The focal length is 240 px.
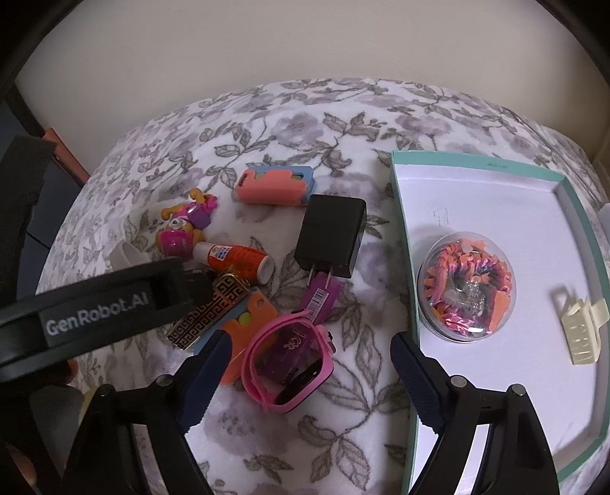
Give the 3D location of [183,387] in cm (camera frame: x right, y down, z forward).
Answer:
(-4.3, 4.1, 6.4)

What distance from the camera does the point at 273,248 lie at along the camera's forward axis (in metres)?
0.190

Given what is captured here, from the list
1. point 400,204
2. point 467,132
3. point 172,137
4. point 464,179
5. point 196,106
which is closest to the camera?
point 400,204

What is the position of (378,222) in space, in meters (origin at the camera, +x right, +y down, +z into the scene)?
(0.056, -0.037, 0.180)

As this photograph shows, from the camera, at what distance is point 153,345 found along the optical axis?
0.572 ft

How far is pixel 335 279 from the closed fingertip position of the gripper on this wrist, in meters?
0.045

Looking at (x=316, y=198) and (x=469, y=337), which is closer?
(x=469, y=337)

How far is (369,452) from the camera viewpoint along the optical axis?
11.4 cm

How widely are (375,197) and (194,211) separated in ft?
0.541

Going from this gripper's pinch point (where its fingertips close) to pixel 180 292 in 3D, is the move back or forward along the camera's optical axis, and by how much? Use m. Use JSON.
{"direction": "back", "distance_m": 0.062}

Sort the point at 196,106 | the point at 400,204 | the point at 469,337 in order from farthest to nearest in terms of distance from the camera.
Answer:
the point at 196,106
the point at 400,204
the point at 469,337

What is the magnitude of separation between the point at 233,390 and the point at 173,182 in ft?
0.900

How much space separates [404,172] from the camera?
18.4 cm

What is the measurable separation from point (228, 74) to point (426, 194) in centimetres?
48.3

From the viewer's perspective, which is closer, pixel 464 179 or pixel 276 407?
pixel 276 407

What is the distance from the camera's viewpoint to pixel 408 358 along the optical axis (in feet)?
0.289

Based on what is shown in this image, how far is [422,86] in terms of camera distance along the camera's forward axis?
265 millimetres

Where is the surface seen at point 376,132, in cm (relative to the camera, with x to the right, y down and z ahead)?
(7.6, -15.3, 22.5)

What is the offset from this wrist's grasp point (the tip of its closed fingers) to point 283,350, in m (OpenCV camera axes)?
(-0.018, 0.016, 0.014)

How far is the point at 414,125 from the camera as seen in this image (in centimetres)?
22.3

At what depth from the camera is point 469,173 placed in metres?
0.170

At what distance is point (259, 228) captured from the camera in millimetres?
201

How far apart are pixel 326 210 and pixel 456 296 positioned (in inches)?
4.06

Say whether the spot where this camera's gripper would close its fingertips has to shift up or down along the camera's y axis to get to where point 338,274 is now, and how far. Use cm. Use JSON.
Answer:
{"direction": "up", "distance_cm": 3.2}

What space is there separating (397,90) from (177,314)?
0.392 meters
